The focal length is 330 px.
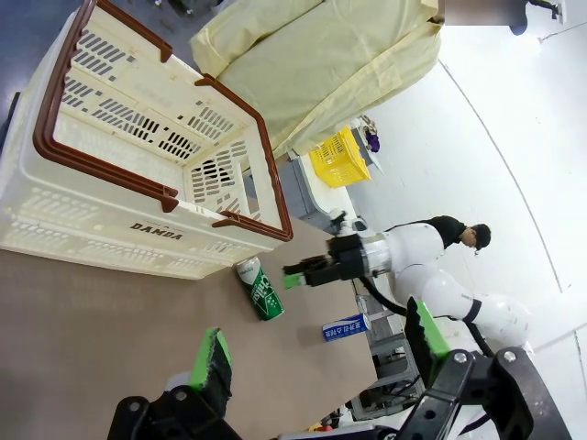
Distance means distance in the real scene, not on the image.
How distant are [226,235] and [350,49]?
57.2 centimetres

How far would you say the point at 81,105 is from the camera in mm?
428

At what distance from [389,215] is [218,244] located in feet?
13.392

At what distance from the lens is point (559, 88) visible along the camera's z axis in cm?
312.4

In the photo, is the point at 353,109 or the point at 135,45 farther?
the point at 353,109

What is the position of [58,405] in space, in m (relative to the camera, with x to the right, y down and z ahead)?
(-0.269, 0.206, 0.269)

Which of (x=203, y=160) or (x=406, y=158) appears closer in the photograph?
(x=203, y=160)

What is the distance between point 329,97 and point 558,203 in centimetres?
382.9

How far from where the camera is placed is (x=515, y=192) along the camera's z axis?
11.208 feet

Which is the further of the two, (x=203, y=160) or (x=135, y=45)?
(x=203, y=160)

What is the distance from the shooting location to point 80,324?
34.6 cm

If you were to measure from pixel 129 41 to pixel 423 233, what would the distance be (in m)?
0.621

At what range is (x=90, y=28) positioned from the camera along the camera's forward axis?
1.032ft

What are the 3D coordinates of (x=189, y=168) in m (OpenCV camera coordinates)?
(-0.213, -0.117, 0.652)

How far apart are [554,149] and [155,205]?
453.2cm

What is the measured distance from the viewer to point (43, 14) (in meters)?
1.334

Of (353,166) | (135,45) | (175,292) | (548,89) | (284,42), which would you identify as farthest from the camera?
(548,89)

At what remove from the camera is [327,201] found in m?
1.534

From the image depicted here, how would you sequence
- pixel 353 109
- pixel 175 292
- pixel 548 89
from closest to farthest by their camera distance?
pixel 175 292 < pixel 353 109 < pixel 548 89

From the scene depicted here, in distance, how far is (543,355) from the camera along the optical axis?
2.860 metres

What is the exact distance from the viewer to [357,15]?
655 millimetres

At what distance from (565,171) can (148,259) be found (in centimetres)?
445.4

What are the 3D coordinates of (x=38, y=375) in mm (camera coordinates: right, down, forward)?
(-287, 169, 266)
